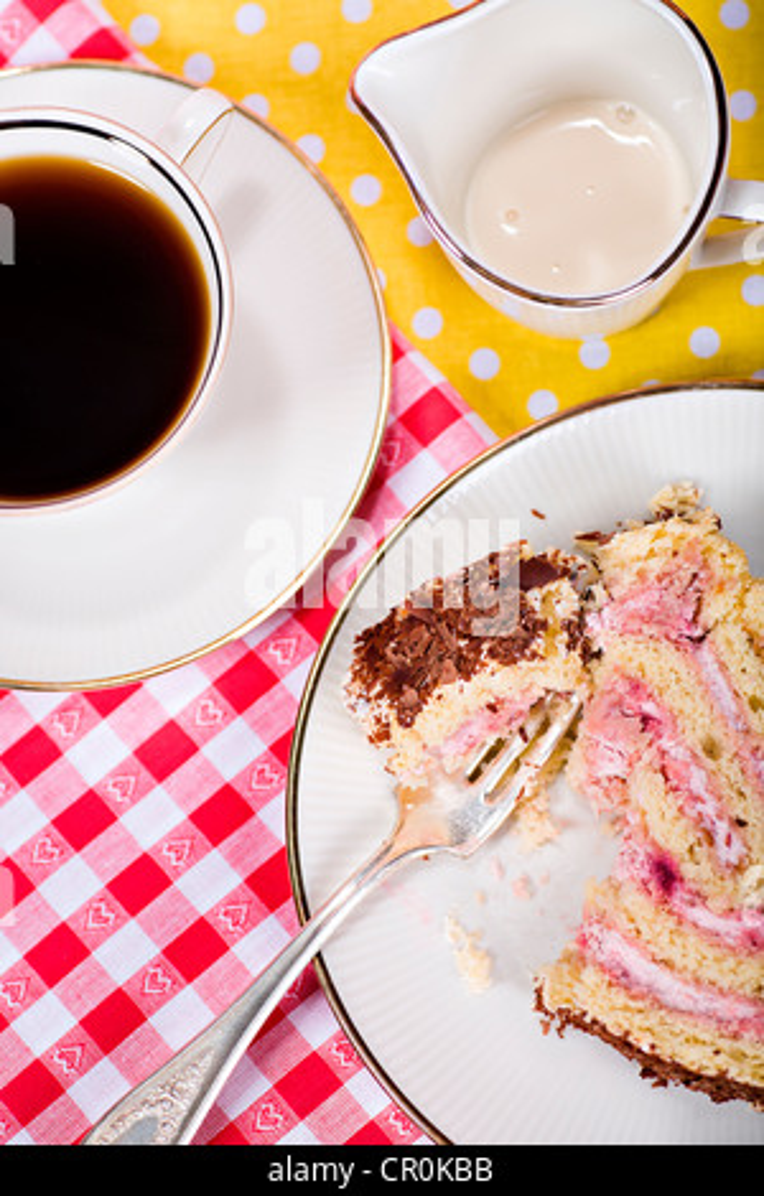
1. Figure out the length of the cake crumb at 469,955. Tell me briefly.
It's about 2.0 centimetres long.
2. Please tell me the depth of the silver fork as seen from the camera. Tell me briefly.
Close to 44.0 centimetres.
